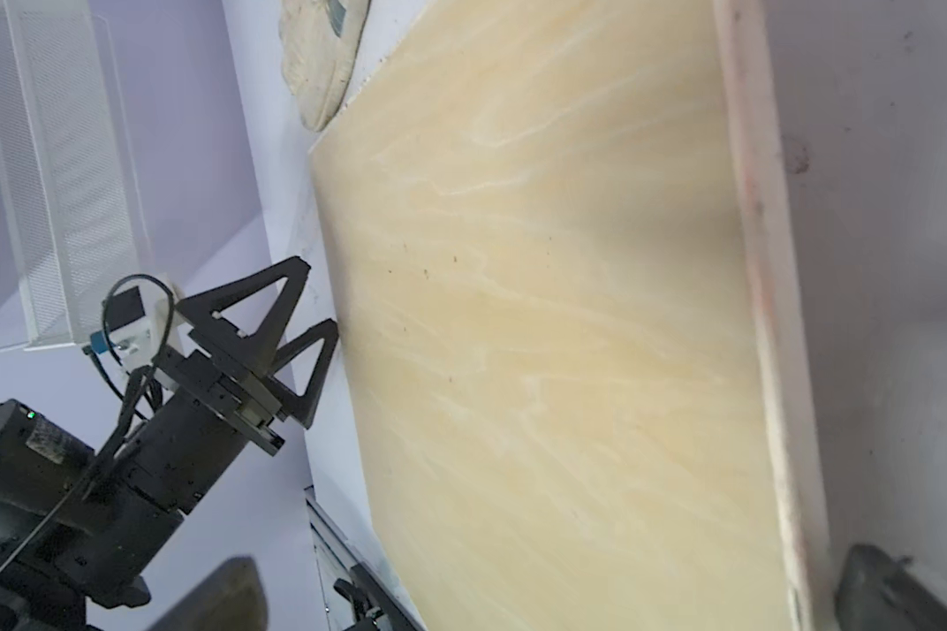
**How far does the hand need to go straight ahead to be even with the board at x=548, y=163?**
0.092 m

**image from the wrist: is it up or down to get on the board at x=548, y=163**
up

